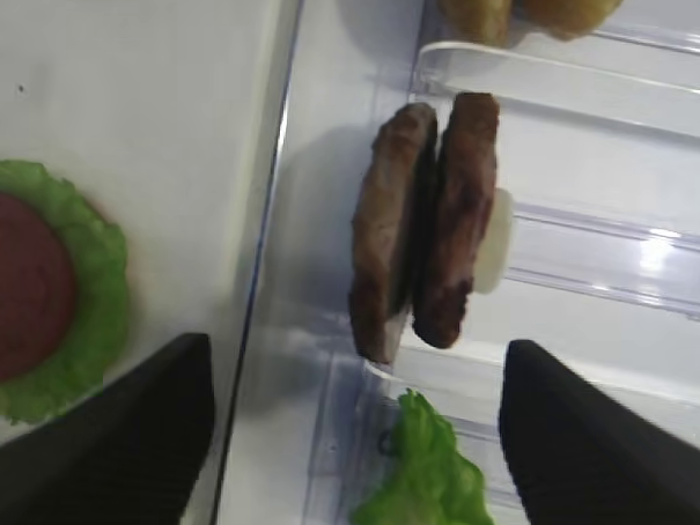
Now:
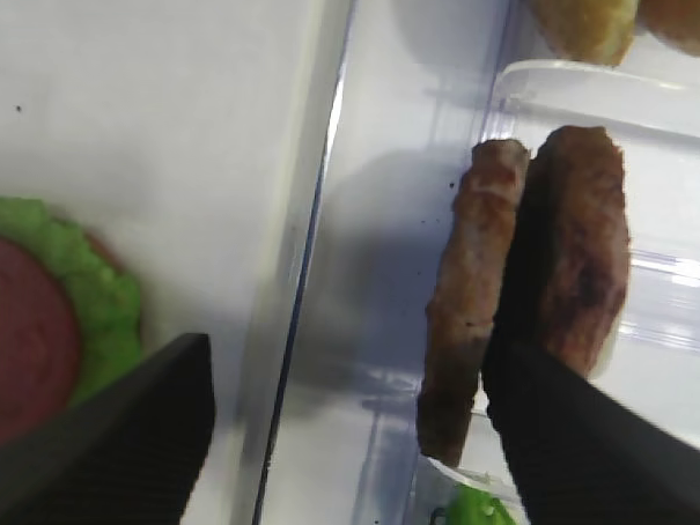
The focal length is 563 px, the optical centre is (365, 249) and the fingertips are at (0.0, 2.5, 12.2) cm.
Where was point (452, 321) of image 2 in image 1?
[369, 226]
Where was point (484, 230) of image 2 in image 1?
[392, 160]
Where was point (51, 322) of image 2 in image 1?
[49, 266]
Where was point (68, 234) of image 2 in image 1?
[65, 191]
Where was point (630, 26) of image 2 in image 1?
[501, 11]
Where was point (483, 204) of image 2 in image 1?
[392, 142]
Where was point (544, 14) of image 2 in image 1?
[443, 6]
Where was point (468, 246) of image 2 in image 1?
[380, 172]
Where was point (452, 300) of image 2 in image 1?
[369, 210]
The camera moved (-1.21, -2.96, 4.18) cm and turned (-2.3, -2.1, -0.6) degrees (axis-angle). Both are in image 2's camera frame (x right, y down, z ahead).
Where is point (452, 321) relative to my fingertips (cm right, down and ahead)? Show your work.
Same point in image 1: (369, 226)
Lens distortion: small
Corrected for the turn = (369, 226) rotated by (2.3, 2.1, 0.6) degrees = (390, 203)
Disparity in y = 203 − 321 = -118 px
Pixels from centre = 203 − 249 = -46 px
Depth = (focal length × move down − pixels from centre × move ahead) / disparity = (563 × (-2.96) − (-46) × 4.18) / (-118) = (-1666.48 − (-192.28)) / (-118) = -1474.2 / (-118) = 12.5 cm
Right of the camera = (x − centre x) × depth / focal length = (452 − 365) × 12.5 / 563 = 1.9 cm
Down from the camera = (y − centre y) × depth / focal length = (321 − 249) × 12.5 / 563 = 1.6 cm
From the fingertips = (right, down, depth) − fingertips = (1.9, 1.6, 12.5) − (0.0, 2.5, 12.2) = (1.9, -0.9, 0.3) cm
Is that point where the fingertips would close? maybe
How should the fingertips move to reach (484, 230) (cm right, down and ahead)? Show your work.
Same point in image 1: (392, 160)
Lens distortion: small
Corrected for the turn = (392, 160) rotated by (2.3, 2.1, 0.6) degrees = (414, 137)
Disparity in y = 137 − 230 = -93 px
Pixels from centre = 137 − 249 = -112 px
Depth = (focal length × move down − pixels from centre × move ahead) / disparity = (563 × (-2.96) − (-112) × 4.18) / (-93) = (-1666.48 − (-468.16)) / (-93) = -1198.32 / (-93) = 12.9 cm
Right of the camera = (x − centre x) × depth / focal length = (484 − 365) × 12.9 / 563 = 2.7 cm
Down from the camera = (y − centre y) × depth / focal length = (230 − 249) × 12.9 / 563 = -0.4 cm
From the fingertips = (right, down, depth) − fingertips = (2.7, -0.4, 12.9) − (0.0, 2.5, 12.2) = (2.7, -2.9, 0.7) cm
Is that point where the fingertips would close? no
